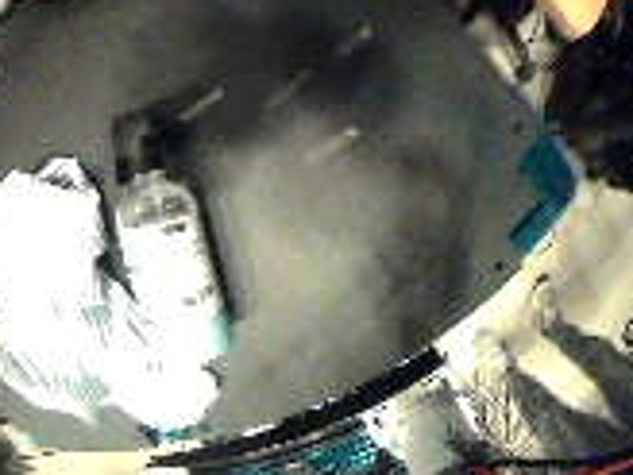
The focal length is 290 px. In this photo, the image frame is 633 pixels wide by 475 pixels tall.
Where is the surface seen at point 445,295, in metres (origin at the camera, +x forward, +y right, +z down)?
(0.277, 0.120, 0.060)

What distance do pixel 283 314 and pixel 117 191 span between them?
20.8 centimetres

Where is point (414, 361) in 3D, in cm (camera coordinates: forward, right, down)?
(45.0, 15.0, 19.5)

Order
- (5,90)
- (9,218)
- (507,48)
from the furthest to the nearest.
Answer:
1. (507,48)
2. (5,90)
3. (9,218)

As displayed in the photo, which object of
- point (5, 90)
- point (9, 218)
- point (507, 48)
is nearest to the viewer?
point (9, 218)

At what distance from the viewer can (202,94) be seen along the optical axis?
234mm

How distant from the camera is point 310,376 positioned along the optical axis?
29.9cm

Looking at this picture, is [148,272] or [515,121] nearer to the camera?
[148,272]

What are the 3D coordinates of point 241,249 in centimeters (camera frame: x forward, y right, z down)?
(26.9, -6.8, 1.3)

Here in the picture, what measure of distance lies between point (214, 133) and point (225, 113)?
0.021 metres

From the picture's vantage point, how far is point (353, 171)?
250 mm

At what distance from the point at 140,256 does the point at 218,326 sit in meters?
0.085

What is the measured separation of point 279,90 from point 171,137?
0.116 meters

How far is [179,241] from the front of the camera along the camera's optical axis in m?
0.218

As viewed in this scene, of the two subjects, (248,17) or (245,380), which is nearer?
(248,17)

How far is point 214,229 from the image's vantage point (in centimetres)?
26.5

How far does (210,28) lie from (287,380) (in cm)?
36.4

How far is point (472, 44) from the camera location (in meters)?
0.219

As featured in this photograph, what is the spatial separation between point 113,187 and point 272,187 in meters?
0.172

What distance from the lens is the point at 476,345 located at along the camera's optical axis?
125.0 centimetres

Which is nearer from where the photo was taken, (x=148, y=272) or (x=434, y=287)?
(x=148, y=272)

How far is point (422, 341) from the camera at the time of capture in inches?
11.35

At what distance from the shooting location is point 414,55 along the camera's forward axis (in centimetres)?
22.4
